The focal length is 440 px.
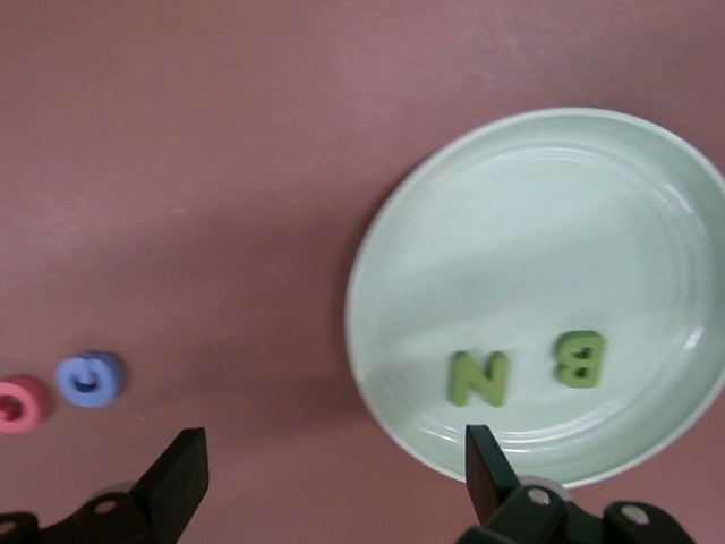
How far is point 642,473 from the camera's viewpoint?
10.48 inches

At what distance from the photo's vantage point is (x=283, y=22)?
0.668 ft

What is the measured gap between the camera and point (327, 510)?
10.76 inches

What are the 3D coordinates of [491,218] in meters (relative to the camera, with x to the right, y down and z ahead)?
(0.064, -0.028, 0.223)

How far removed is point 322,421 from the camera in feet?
0.84

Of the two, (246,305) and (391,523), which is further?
(391,523)

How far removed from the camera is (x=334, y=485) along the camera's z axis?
26.8cm

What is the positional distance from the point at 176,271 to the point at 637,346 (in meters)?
0.26

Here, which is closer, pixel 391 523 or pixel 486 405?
pixel 486 405

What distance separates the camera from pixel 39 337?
243mm

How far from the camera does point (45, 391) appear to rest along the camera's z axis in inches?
9.93

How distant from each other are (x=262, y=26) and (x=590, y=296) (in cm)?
21.4

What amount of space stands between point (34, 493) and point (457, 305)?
11.17 inches

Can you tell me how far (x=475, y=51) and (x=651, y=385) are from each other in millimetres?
202

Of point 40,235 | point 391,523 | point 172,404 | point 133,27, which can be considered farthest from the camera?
point 391,523

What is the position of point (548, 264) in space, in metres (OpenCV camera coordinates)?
(0.096, -0.005, 0.229)

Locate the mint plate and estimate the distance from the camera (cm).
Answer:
[544,146], 21.0 cm

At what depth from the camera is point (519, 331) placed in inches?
9.40
